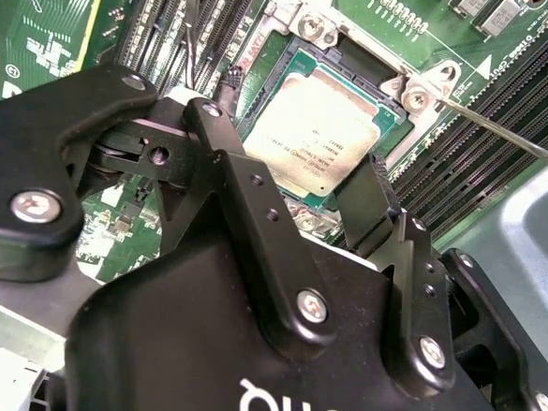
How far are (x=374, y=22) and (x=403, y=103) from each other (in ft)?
0.098

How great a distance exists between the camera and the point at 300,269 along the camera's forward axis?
0.074 m

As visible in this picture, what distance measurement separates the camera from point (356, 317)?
8.1 cm

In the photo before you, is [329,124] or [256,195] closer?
[256,195]

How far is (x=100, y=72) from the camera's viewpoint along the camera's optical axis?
100 mm

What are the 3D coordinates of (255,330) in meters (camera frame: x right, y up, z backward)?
(-0.003, -0.022, -0.067)

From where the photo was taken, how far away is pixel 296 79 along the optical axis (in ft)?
0.431

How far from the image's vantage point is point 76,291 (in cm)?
6.5

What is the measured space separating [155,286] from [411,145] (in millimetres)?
120

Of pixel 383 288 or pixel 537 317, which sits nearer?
pixel 383 288

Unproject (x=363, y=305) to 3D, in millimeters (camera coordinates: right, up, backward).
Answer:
(21, -23, -86)

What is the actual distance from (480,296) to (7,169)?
0.409ft

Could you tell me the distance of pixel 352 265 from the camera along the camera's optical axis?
9.6cm

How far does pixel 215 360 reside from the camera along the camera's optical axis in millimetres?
59

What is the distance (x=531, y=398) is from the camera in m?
0.085

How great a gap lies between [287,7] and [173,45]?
0.042 metres

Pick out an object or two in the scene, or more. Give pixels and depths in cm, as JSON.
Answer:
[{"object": "cpu", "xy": [317, 138], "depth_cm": 14.2}]

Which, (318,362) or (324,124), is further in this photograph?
(324,124)
